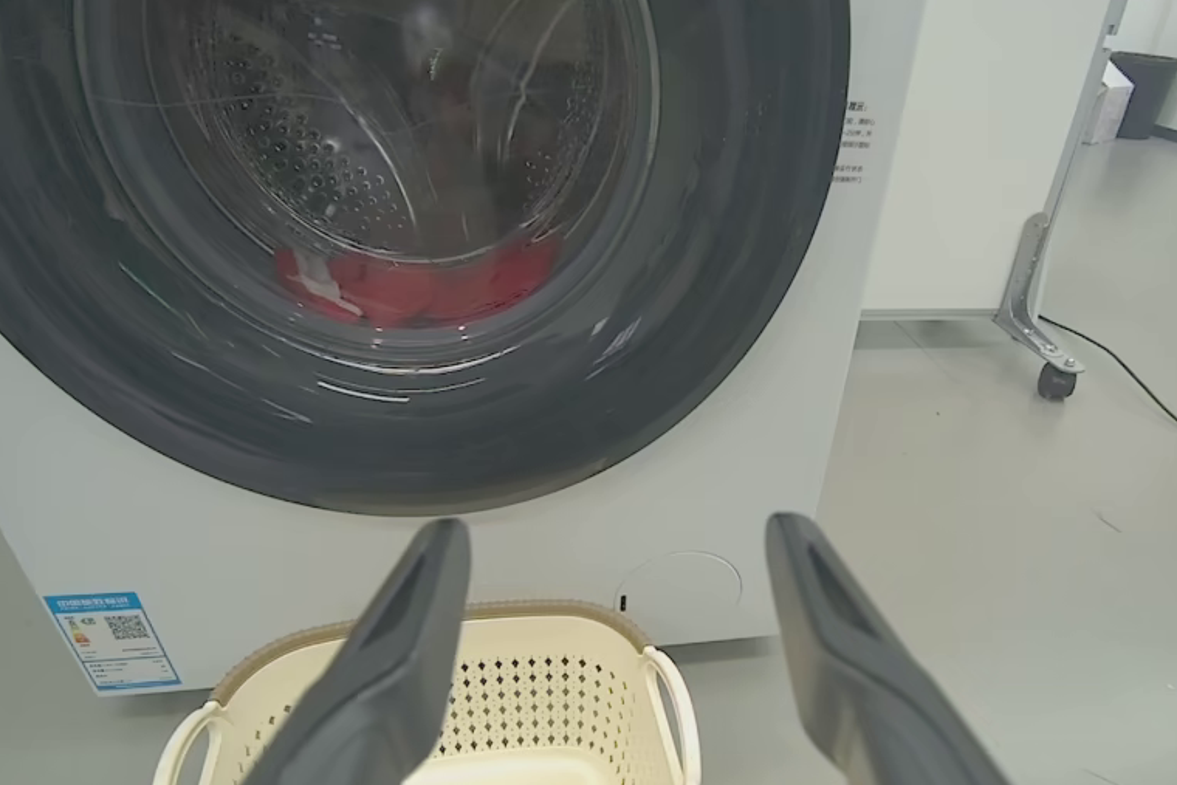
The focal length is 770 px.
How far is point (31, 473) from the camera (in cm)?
47.3
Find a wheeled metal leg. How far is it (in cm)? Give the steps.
Pixel: (1015, 316)
Edge pixels: (1017, 252), (1052, 400)
Size in the image = √((1052 - 1017)² + (400 - 252)²) = 152 px
Physical size ≈ 22.6 cm
Depth = focal length · physical size / size in the image = 770 · 22.6 / 152 = 114.5 cm
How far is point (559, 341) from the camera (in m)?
0.46
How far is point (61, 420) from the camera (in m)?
0.46
